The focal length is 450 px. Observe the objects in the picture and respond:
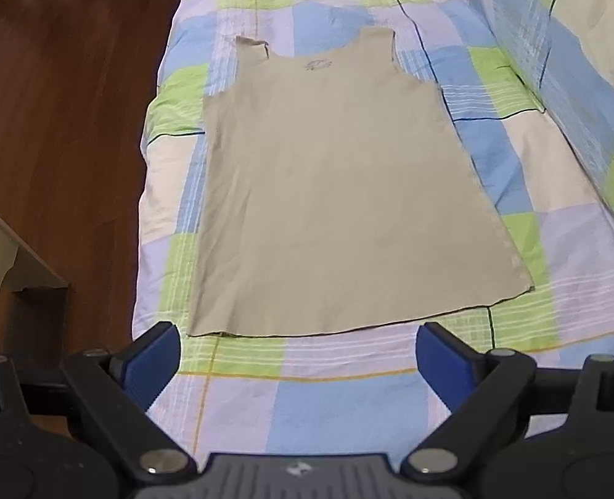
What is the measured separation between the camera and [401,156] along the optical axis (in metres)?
0.580

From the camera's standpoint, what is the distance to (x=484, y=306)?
1.538 ft

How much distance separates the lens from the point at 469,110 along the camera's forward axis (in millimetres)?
619

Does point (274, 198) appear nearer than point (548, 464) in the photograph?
No

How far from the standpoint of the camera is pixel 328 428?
1.382 ft

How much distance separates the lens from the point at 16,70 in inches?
74.31

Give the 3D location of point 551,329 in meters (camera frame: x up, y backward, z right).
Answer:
(-0.089, -0.442, 0.262)

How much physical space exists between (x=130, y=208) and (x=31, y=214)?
0.408 m

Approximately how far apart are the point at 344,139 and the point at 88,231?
0.958 m

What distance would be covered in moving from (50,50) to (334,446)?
2.310 meters

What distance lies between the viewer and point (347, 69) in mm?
688

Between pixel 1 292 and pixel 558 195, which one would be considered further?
pixel 1 292

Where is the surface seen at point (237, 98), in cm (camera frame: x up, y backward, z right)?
(22.2, -65.3, -10.3)

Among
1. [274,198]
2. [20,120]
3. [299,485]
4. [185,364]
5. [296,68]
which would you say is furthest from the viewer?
[20,120]

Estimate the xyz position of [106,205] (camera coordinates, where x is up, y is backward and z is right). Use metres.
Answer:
(0.126, -1.298, -0.604)

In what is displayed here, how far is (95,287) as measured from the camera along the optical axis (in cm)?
115.7

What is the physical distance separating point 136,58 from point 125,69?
0.070 metres

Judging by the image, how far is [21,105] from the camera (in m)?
1.688

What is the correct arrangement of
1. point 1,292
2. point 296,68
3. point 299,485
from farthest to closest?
point 1,292
point 296,68
point 299,485

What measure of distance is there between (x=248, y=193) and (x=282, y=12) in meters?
0.427

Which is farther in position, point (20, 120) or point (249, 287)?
point (20, 120)

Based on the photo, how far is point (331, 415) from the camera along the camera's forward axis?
42.8 centimetres

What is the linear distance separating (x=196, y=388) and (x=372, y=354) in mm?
181
